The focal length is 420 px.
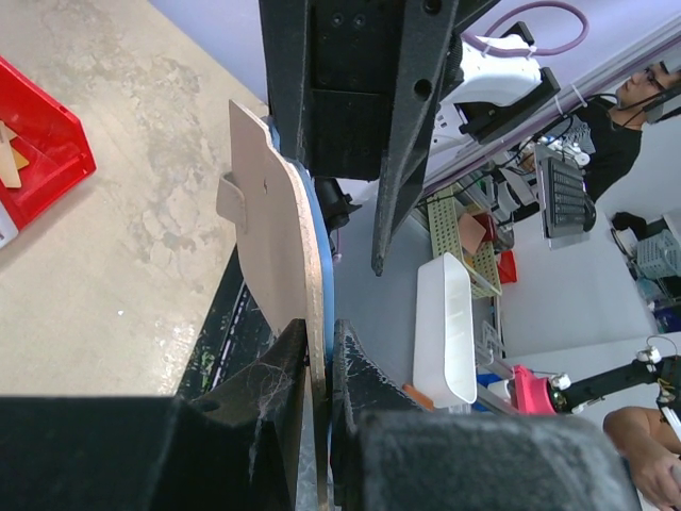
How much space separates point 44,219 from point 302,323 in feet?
1.532

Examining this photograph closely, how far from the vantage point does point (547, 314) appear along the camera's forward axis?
281.8 centimetres

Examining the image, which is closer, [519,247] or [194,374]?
[194,374]

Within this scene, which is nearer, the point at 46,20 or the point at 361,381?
the point at 361,381

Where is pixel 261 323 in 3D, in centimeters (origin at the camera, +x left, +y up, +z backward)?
(12.5, -9.4, -61.2)

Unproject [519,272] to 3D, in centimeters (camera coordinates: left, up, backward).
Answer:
(-133.5, -9.9, -316.5)

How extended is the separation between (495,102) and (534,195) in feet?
1.734

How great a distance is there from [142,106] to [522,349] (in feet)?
9.171

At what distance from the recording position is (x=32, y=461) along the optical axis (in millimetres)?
29

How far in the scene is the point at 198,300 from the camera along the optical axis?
554 mm

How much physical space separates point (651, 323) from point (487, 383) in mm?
1968

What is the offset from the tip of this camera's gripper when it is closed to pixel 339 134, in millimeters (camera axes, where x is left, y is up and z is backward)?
(-5, 86, -55)

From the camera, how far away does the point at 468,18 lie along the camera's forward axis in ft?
0.855

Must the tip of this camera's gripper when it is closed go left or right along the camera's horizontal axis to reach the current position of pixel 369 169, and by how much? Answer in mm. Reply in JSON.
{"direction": "right", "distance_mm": 20}

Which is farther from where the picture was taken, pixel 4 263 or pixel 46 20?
pixel 46 20

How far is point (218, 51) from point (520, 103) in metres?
0.595

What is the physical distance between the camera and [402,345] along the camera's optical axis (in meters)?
0.829

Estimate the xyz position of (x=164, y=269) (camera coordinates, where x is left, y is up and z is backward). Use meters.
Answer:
(0.236, -0.014, -0.536)

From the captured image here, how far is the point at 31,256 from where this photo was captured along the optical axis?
43.2cm

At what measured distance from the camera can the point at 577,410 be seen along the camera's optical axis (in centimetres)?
100.4

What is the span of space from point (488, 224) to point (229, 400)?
115.4 centimetres

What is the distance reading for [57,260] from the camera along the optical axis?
1.472 feet

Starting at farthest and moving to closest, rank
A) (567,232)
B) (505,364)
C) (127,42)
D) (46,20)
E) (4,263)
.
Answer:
(505,364) > (567,232) > (127,42) > (46,20) > (4,263)

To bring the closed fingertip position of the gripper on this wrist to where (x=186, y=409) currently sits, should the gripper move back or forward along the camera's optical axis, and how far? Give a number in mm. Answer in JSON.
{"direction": "back", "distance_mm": 116}

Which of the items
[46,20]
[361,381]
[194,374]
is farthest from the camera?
[46,20]

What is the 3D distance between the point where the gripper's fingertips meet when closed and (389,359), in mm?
662

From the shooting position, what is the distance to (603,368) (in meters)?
2.340
